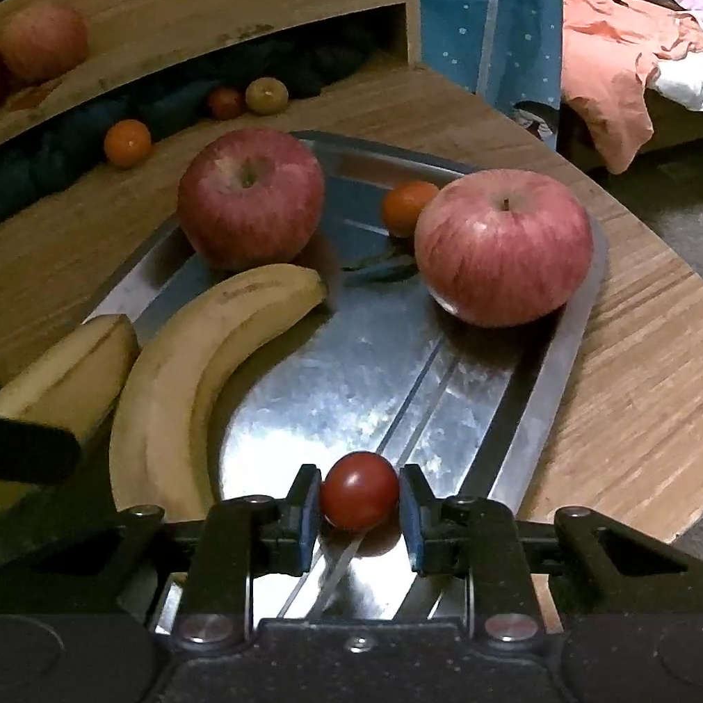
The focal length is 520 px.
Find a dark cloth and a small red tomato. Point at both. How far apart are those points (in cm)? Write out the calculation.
Dark cloth: at (28, 180), depth: about 29.9 cm
Small red tomato: at (357, 489), depth: about 13.8 cm
Gap in the image plane: about 28.4 cm
Depth gap = 29.9 - 13.8 = 16.1 cm
Straight-line distance = sqrt(gap in the image plane^2 + depth gap^2) = sqrt(28.4^2 + 16.1^2) = 32.6 cm
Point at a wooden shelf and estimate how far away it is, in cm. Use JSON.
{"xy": [188, 14], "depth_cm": 32.6}
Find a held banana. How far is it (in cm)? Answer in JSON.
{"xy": [75, 368], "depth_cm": 16.8}
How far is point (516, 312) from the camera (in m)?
0.183
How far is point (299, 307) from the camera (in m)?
0.212
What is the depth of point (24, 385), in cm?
15.3
